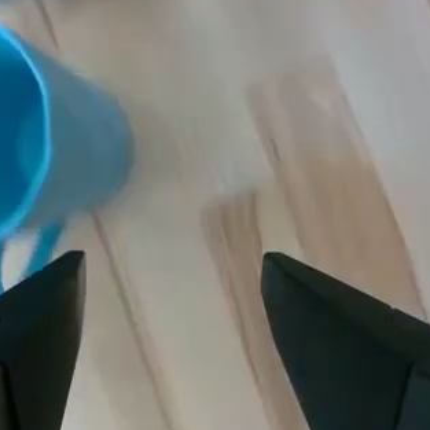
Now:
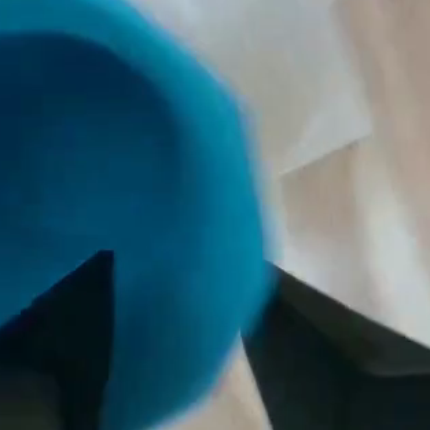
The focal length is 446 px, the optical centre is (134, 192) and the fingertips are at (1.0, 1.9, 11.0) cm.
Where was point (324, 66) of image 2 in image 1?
[237, 131]
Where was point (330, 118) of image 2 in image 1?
[239, 167]
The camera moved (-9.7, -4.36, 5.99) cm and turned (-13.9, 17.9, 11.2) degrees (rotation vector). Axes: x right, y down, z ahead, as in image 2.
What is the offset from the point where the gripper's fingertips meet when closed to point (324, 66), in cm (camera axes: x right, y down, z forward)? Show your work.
Match in image 1: (237, 131)
Lens distortion: small
With the camera's turn undone = (237, 131) rotated by (13.9, -17.9, -11.2) degrees = (73, 10)
Parallax in x = 73 - 324 = -251 px
Pixels from centre = 73 - 134 = -61 px
Depth = (focal length × move right - pixels from centre × move ahead) / parallax = (446 × (-9.7) - (-61) × 5.99) / (-251) = (-4326.2 - (-365.39)) / (-251) = -3960.81 / (-251) = 15.8 cm
Right of the camera = (x - centre x) × depth / focal length = (324 - 134) × 15.8 / 446 = 6.7 cm
Down from the camera = (y - centre y) × depth / focal length = (66 - 192) × 15.8 / 446 = -4.5 cm
From the fingertips = (right, down, depth) - fingertips = (6.7, -4.5, 15.8) - (1.0, 1.9, 11.0) = (5.7, -6.4, 4.8) cm
Would the fingertips close on that exact spot? no
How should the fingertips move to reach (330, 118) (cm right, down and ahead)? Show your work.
Match in image 1: (239, 167)
Lens distortion: small
With the camera's turn undone = (239, 167) rotated by (13.9, -17.9, -11.2) degrees = (82, 49)
Parallax in x = 82 - 330 = -248 px
Pixels from centre = 82 - 134 = -52 px
Depth = (focal length × move right - pixels from centre × move ahead) / parallax = (446 × (-9.7) - (-52) × 5.99) / (-248) = (-4326.2 - (-311.48)) / (-248) = -4014.72 / (-248) = 16.2 cm
Right of the camera = (x - centre x) × depth / focal length = (330 - 134) × 16.2 / 446 = 7.1 cm
Down from the camera = (y - centre y) × depth / focal length = (118 - 192) × 16.2 / 446 = -2.7 cm
From the fingertips = (right, down, depth) - fingertips = (7.1, -2.7, 16.2) - (1.0, 1.9, 11.0) = (6.1, -4.6, 5.2) cm
Would the fingertips close on that exact spot? no
